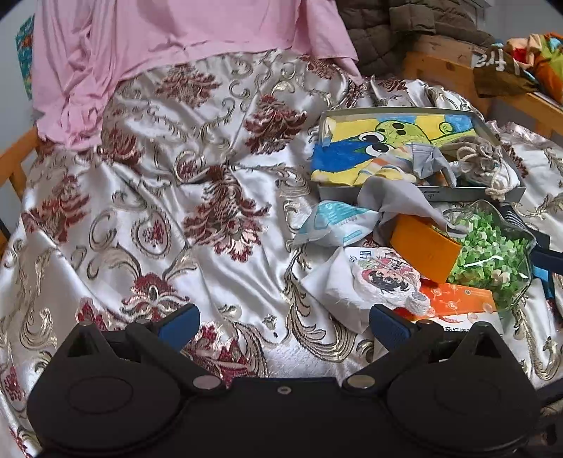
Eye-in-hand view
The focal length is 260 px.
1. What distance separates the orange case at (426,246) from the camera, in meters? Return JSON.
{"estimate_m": 0.217}
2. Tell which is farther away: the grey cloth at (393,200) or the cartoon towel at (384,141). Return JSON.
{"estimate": "cartoon towel"}
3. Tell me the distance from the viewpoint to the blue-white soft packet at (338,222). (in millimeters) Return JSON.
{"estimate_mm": 280}
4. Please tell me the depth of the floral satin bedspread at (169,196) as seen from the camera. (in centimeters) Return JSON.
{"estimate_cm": 39.7}
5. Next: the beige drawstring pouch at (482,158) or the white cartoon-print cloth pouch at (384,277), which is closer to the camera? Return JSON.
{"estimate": "white cartoon-print cloth pouch"}
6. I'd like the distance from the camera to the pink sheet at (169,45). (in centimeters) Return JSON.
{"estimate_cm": 58.3}
